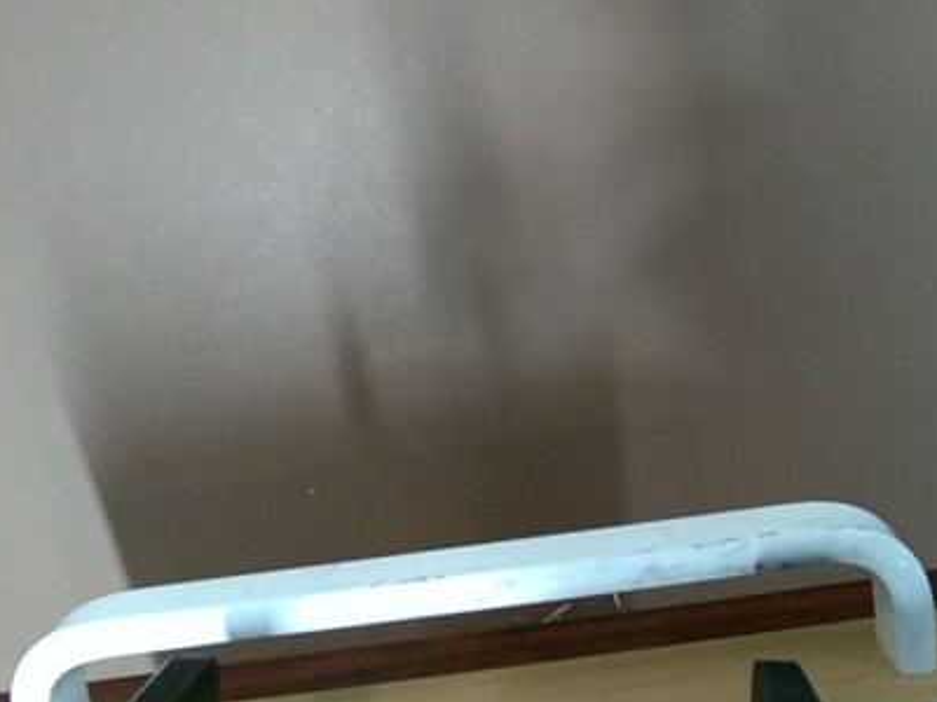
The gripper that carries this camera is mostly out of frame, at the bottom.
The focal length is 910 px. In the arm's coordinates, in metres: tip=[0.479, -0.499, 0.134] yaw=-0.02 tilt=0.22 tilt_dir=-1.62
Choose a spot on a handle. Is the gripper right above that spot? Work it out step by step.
Handle: pixel (755, 541)
Spot straight below the gripper: (516, 400)
Gap right in the image ~ 0.047 m
Gap up in the image ~ 0.028 m, after correcting for the viewing angle (in raw pixels, the point is below the landing spot)
Image right, in the arm's axes = (cos(yaw), sin(yaw)) = (cos(-0.02), sin(-0.02)) = (1.000, -0.020)
Image up, in the arm's axes = (-sin(yaw), cos(yaw)) = (0.020, 1.000)
Move = gap right * image right + gap up * image up = 0.047 * (1.000, -0.020) + 0.028 * (0.020, 1.000) = (0.048, 0.027) m
New position = tip + move = (0.479, -0.499) + (0.048, 0.027) = (0.527, -0.472) m
Distance to move = sqrt(0.048**2 + 0.027**2) = 0.055 m
Lined up (within 0.02 m)? 0.055 >= 0.02, so no
